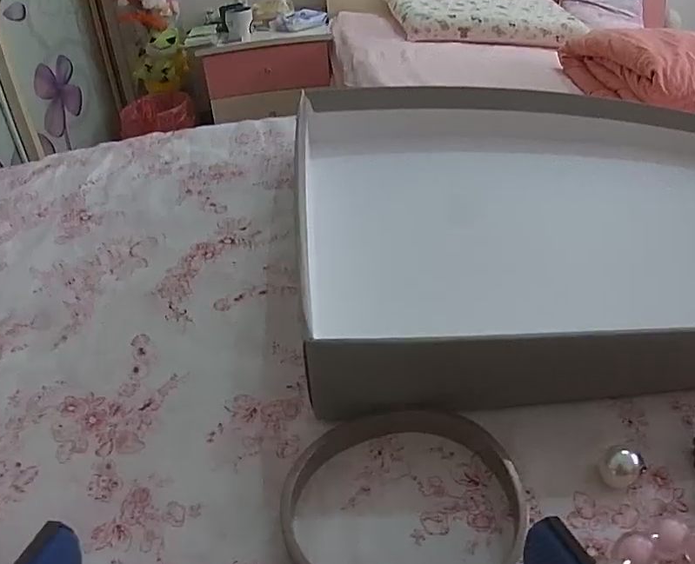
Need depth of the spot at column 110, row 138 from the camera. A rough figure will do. 1.94 m
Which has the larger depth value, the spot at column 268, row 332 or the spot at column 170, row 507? the spot at column 268, row 332
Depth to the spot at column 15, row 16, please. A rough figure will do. 1.17 m
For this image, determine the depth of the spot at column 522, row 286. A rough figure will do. 0.21 m
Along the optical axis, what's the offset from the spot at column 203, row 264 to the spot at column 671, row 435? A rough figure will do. -0.08 m
